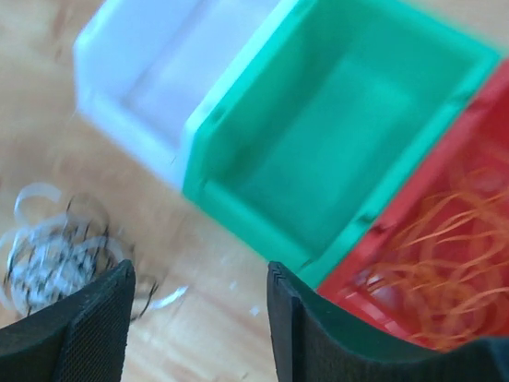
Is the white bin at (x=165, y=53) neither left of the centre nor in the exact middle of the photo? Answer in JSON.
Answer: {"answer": "no"}
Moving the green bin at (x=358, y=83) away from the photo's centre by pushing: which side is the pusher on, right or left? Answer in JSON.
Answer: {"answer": "left"}
